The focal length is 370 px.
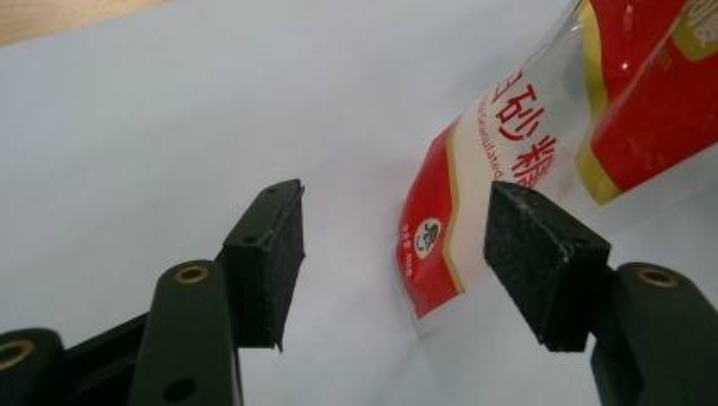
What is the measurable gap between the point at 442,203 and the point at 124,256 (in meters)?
0.17

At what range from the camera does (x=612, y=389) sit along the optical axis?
0.206 ft

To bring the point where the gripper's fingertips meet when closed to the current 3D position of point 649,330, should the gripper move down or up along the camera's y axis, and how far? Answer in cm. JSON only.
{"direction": "down", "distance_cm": 1.8}

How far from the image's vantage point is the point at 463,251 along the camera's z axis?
0.16 metres

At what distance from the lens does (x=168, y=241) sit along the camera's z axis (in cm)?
19.7

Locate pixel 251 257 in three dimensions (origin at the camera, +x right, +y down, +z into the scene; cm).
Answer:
(-2.2, 1.1, 7.5)

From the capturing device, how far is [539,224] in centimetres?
8.0

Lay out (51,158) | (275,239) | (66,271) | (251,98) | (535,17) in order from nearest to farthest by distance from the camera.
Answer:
1. (275,239)
2. (66,271)
3. (51,158)
4. (251,98)
5. (535,17)

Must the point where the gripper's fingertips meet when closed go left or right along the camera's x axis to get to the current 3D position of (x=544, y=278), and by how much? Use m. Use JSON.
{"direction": "right", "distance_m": 0.029}

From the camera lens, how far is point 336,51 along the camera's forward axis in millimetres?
305

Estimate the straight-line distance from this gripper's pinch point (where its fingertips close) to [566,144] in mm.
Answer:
68

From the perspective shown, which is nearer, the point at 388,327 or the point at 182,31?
the point at 388,327

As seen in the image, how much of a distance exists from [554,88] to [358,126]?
0.505 feet

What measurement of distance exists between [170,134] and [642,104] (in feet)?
0.76

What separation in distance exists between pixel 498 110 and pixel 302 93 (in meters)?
0.16

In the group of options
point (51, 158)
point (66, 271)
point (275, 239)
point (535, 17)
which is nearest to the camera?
point (275, 239)

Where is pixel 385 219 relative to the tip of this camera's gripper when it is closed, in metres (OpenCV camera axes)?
(0.007, 0.008, 0.129)

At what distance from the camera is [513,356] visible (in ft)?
0.72

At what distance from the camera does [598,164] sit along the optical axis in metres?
0.10

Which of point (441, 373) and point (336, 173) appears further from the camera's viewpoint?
point (336, 173)

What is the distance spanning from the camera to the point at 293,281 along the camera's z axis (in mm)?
98

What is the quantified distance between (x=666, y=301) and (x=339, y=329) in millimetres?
159

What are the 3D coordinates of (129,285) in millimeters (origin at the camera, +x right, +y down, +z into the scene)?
(-115, 41, 182)

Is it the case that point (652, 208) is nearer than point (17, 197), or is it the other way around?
point (652, 208)

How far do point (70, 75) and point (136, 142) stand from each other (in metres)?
0.07

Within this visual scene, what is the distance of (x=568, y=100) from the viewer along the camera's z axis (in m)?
0.13

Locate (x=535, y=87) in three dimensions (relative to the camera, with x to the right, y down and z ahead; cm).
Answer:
(7.1, -4.7, 14.6)
